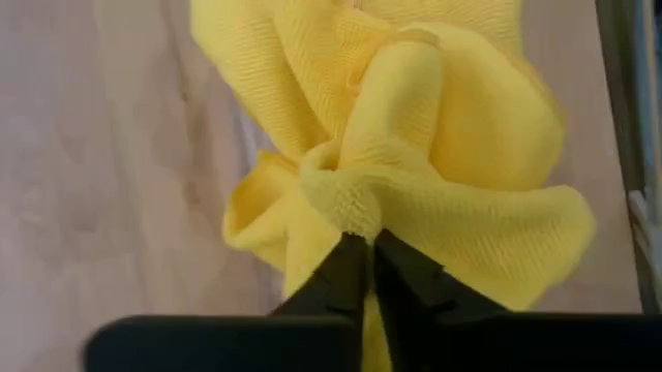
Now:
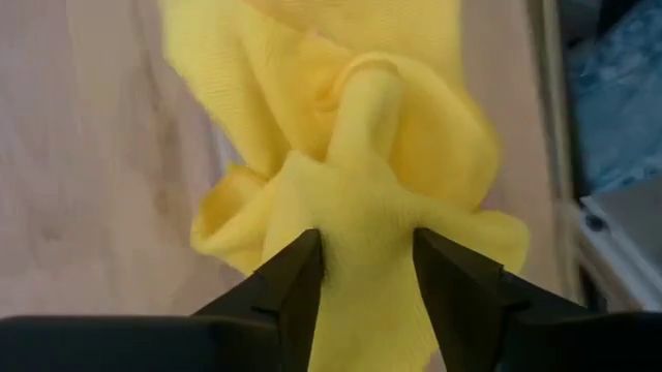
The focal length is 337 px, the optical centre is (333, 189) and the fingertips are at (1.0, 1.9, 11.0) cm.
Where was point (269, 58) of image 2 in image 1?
[300, 36]
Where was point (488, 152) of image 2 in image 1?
[552, 131]
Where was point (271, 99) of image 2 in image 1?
[302, 81]
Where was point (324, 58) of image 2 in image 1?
[360, 33]
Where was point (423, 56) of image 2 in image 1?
[474, 19]
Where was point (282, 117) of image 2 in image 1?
[315, 100]
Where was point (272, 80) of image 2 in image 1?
[303, 60]
